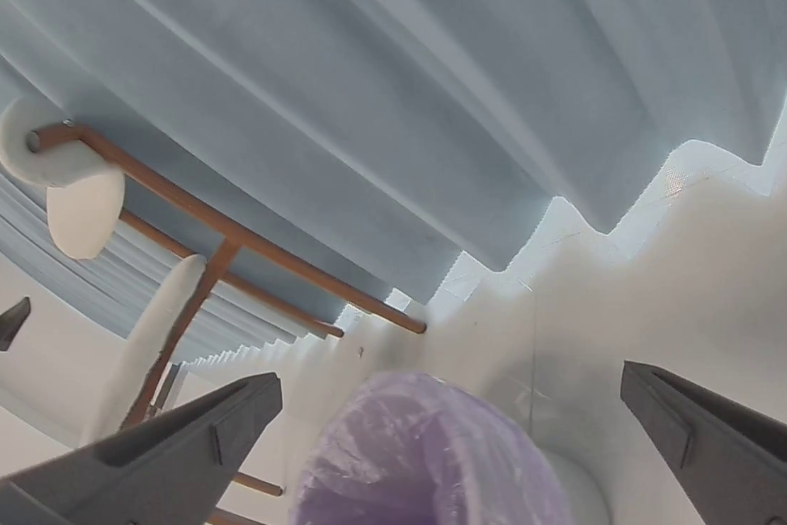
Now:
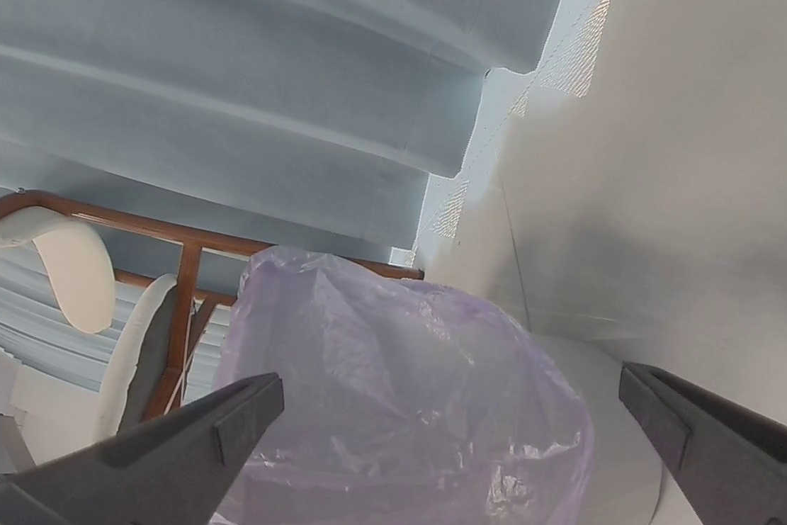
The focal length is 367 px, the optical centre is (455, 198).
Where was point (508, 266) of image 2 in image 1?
[524, 371]
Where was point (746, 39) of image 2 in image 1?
[764, 312]
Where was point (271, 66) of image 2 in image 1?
[392, 132]
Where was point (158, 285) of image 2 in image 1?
[191, 266]
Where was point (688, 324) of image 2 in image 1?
[653, 474]
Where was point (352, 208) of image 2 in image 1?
[391, 255]
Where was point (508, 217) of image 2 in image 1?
[535, 330]
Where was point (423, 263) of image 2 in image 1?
[428, 319]
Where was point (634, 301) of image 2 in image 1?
[622, 445]
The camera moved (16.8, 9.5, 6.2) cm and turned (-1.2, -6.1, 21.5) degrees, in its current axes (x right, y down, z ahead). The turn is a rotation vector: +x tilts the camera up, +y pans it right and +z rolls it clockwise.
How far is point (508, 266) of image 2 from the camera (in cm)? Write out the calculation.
In image 1: (524, 371)
Lens distortion: too large to triangulate
Estimated depth: about 41.1 cm
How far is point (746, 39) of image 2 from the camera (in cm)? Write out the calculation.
In image 1: (764, 312)
Lens distortion: too large to triangulate
Estimated depth: about 20.8 cm
